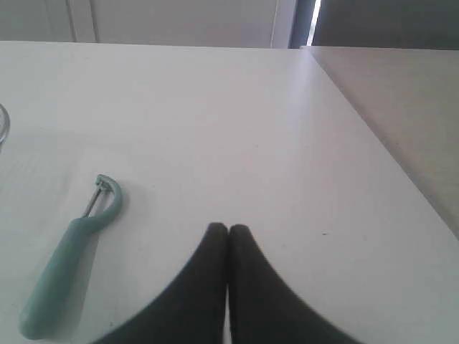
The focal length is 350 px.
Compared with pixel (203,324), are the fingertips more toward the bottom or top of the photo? The fingertips are closer to the top edge than pixel (203,324).
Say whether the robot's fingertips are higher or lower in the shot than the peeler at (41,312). In the shot, the robot's fingertips appear higher than the peeler at (41,312).
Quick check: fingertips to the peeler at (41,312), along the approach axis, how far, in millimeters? Approx. 83 mm.
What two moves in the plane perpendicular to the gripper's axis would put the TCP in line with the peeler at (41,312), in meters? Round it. It's 0.12 m left and 0.11 m down.
